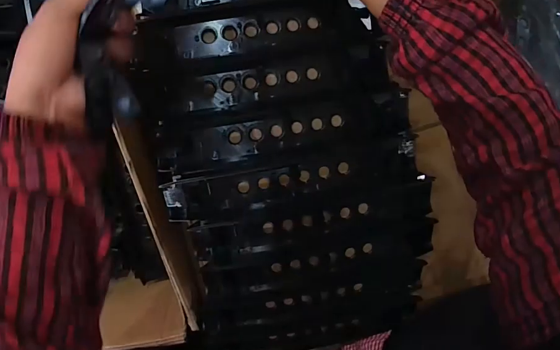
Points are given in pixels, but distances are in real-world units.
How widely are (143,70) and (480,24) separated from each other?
1.051ft

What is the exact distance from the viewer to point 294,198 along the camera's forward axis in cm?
41.7

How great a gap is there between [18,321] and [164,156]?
0.233 m

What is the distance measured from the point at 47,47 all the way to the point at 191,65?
19.0 centimetres

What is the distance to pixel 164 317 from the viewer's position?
1.606 ft

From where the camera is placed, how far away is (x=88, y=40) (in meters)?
0.200

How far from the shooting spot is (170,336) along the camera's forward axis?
442 mm

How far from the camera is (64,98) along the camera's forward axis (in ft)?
0.669

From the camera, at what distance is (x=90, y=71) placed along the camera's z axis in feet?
0.677

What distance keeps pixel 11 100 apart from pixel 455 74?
306 mm

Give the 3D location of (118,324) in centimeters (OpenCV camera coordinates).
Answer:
(-20.6, 21.5, 46.3)

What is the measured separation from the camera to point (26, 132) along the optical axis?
18.3 centimetres

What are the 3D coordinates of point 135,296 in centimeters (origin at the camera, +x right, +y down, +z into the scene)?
(-22.0, 20.4, 56.4)

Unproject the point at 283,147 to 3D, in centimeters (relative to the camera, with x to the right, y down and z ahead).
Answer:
(0.4, -2.8, 40.5)

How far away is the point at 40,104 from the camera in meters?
0.194

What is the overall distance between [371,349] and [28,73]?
1.616 ft

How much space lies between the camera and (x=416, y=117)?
1.356 feet
